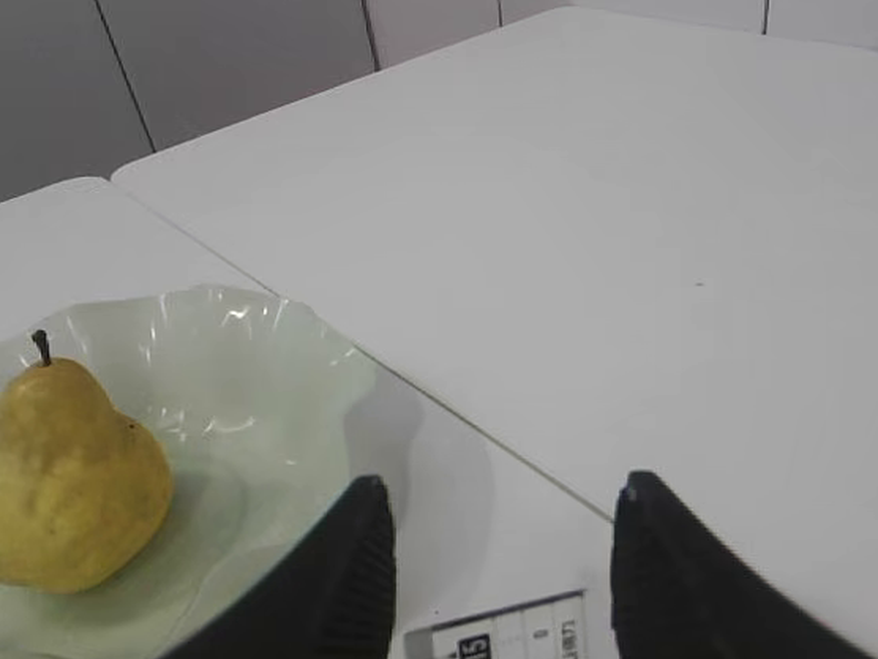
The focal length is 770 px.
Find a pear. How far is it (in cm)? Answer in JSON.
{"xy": [76, 484], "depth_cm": 29.1}
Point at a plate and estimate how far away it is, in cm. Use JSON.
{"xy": [266, 380], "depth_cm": 37.8}
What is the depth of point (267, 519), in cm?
33.5
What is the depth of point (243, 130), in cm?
76.0
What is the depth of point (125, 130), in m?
1.180
